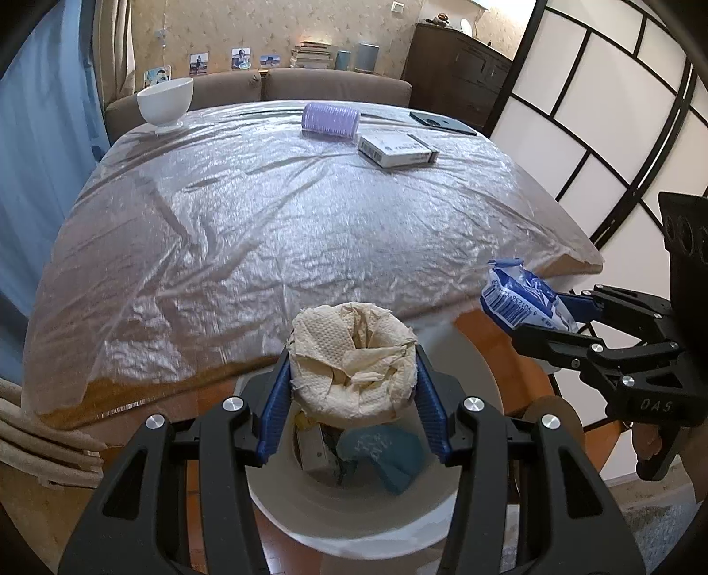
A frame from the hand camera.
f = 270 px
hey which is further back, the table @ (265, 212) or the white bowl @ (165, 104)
the white bowl
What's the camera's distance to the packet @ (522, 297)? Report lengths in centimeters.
12.1 centimeters
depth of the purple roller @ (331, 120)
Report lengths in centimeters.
28.7 centimeters
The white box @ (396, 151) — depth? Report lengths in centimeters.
27.0 centimeters
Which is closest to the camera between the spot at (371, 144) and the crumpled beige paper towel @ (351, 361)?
the crumpled beige paper towel @ (351, 361)
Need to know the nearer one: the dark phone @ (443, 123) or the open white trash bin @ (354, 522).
the open white trash bin
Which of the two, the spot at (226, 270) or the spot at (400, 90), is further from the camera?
the spot at (400, 90)
